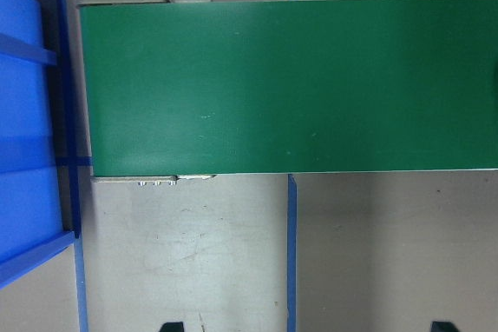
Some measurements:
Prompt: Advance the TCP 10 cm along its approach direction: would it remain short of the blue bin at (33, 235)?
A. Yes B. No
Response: A

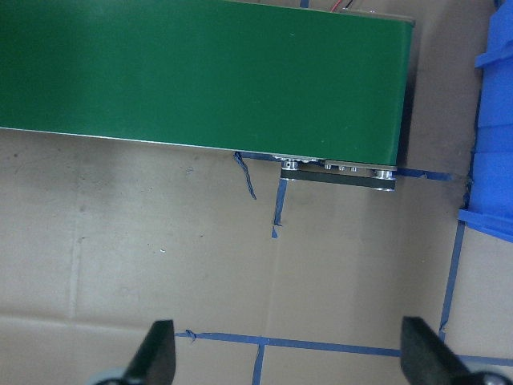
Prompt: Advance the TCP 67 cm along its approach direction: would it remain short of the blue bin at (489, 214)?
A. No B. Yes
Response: A

